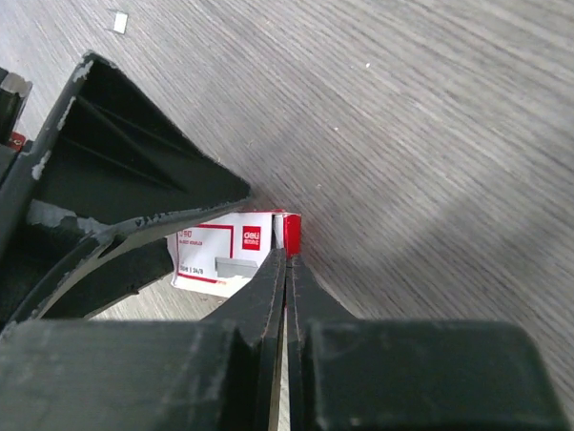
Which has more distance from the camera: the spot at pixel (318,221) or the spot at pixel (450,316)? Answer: spot at pixel (318,221)
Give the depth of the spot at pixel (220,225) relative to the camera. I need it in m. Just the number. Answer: 0.165
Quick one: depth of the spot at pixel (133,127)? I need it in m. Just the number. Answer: 0.134
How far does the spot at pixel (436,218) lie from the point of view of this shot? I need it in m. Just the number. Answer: 0.123
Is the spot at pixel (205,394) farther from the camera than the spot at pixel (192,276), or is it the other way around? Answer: spot at pixel (192,276)
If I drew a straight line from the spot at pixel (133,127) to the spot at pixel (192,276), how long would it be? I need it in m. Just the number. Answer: 0.075
